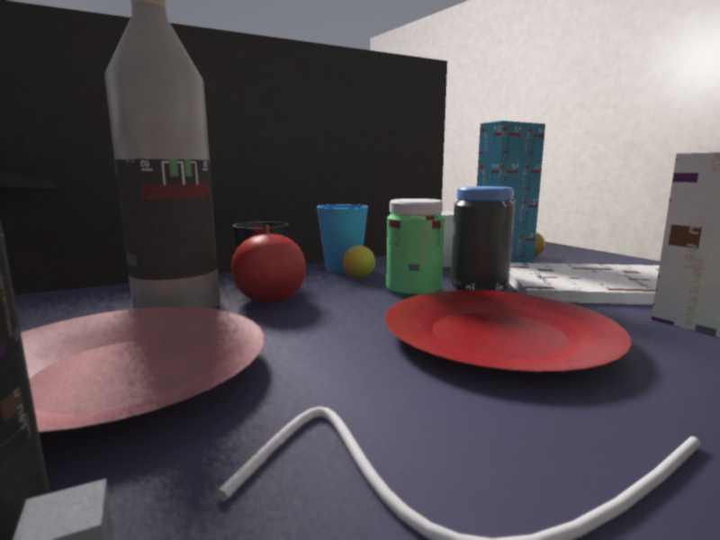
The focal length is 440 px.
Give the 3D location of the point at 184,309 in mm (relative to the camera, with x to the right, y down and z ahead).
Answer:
(-163, 36, 412)

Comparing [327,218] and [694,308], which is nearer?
[694,308]

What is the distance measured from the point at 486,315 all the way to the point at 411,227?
127 mm

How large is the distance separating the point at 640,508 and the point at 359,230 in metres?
0.48

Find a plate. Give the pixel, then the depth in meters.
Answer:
(132,361), 0.337 meters

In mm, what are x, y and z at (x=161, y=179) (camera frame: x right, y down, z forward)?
(-185, -85, 415)

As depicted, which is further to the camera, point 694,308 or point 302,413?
point 694,308

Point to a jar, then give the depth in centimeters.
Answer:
(482, 238), 50.9 centimeters

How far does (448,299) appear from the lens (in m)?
0.47

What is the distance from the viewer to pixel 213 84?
88.9cm

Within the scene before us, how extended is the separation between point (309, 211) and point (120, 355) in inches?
28.47

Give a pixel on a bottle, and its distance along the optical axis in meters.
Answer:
(162,164), 0.413 meters

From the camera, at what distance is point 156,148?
0.41 metres

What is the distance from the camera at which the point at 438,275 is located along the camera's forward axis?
0.52m

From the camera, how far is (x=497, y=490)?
20.6 cm

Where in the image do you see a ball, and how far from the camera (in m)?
[359, 261], 0.585 m

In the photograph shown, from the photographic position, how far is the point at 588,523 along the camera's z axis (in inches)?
7.13

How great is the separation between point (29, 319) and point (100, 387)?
214 millimetres

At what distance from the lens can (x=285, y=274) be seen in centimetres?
46.5

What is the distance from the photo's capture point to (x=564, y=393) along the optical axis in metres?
0.29
